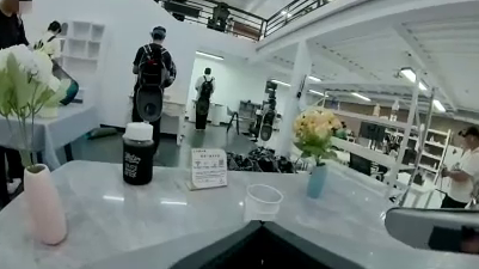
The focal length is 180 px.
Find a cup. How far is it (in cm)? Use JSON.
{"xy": [266, 208], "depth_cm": 33.0}
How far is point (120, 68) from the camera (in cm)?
254.0
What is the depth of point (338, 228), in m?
0.429
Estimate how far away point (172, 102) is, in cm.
292.8
